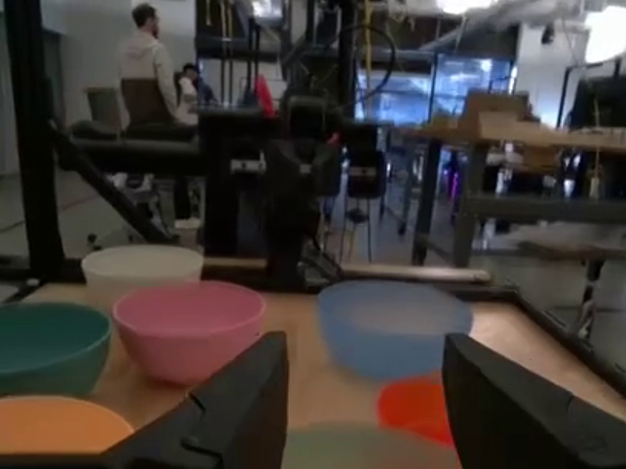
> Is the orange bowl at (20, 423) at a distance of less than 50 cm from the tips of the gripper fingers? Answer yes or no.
Yes
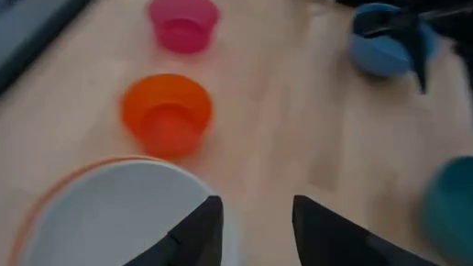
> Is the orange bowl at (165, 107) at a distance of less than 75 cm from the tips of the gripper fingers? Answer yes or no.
Yes
